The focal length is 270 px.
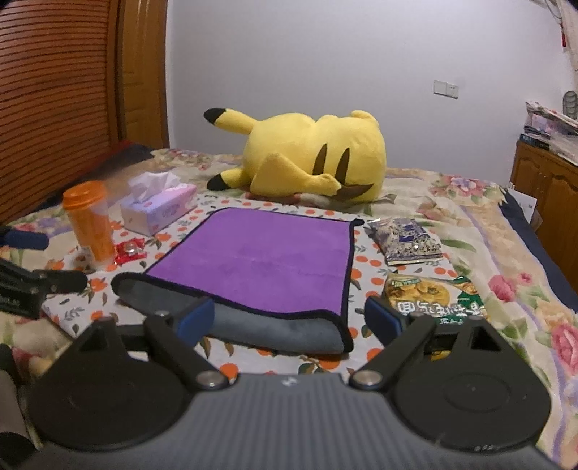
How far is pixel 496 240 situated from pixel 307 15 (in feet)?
5.41

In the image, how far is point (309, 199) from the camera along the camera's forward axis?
2.255 ft

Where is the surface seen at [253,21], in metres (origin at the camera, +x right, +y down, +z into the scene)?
(-0.249, -1.444, 1.347)

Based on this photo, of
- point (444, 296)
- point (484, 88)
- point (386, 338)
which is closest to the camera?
point (386, 338)

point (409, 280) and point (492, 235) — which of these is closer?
point (409, 280)

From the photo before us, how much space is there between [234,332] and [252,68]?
176.3cm

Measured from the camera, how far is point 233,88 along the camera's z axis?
1.62 meters

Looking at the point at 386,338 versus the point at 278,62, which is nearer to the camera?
the point at 386,338

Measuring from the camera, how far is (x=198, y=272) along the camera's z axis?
37.8cm

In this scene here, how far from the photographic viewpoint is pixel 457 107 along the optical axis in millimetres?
1296

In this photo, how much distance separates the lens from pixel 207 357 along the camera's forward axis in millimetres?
254

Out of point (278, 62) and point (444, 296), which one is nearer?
point (444, 296)

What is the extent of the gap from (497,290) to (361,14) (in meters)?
1.68

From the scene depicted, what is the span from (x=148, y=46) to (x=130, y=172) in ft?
4.47

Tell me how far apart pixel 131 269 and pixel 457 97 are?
1834 millimetres

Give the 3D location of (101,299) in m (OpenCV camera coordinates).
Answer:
(-0.270, 0.089, 0.307)

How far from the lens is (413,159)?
1.55 m

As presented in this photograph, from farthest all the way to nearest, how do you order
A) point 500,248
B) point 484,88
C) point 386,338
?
1. point 484,88
2. point 500,248
3. point 386,338

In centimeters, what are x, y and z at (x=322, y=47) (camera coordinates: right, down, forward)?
(19.8, -118.4, 135.8)

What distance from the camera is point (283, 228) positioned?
1.663 ft

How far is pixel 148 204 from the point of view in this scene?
1.518 feet

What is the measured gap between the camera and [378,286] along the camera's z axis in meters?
0.37

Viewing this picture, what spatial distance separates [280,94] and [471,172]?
137.6cm
